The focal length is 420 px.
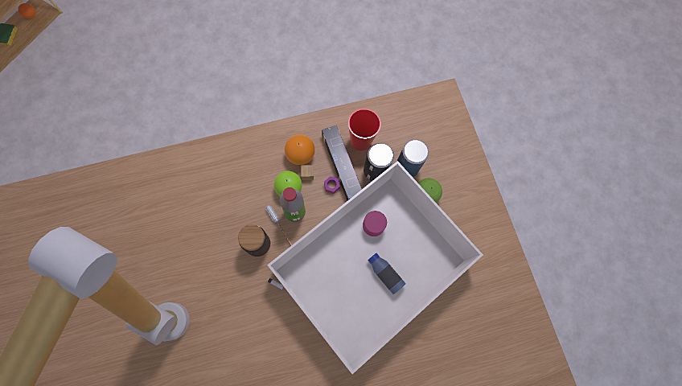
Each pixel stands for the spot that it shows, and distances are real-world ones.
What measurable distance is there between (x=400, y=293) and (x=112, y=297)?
0.658 m

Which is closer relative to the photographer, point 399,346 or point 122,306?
point 122,306

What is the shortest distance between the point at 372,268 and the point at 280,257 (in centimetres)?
25.3

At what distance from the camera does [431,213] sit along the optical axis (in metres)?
1.057

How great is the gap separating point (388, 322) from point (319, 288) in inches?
7.47

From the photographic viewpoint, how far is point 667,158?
199.7cm

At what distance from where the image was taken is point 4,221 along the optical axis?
1074mm

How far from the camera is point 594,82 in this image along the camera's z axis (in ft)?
6.891

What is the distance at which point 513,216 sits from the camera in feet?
6.203

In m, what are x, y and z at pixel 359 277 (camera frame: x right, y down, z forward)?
(0.046, 0.216, 1.063)

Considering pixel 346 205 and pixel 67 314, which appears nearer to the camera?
pixel 67 314

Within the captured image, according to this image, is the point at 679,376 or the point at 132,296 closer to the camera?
the point at 132,296

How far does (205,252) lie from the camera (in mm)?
1070

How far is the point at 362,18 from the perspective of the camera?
2.158 meters

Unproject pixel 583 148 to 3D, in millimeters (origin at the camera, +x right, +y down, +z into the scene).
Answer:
(1160, -213, 1997)

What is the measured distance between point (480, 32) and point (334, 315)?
5.770ft

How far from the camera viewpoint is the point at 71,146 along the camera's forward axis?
1.910 metres

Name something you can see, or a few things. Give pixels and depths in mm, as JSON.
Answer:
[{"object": "can", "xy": [378, 160], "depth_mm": 1026}, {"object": "bottle", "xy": [293, 204], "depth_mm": 967}, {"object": "cube", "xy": [307, 172], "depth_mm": 1107}, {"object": "box", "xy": [341, 162], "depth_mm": 1111}]
